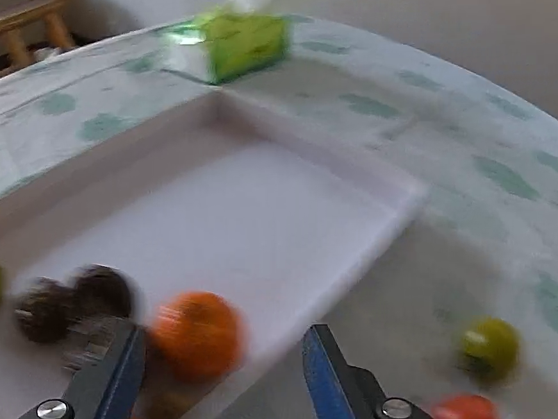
A box must be placed so both the orange @ (198, 330) and the dark fruit @ (102, 290) are to its right in the image. Which one should it sit just beside, the dark fruit @ (102, 290) or the orange @ (198, 330)? Return JSON.
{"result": "the dark fruit"}

Which direction, left or right, in the image should the dark fruit @ (102, 290) be carried to place it onto the orange @ (198, 330)? Return JSON.
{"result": "right"}

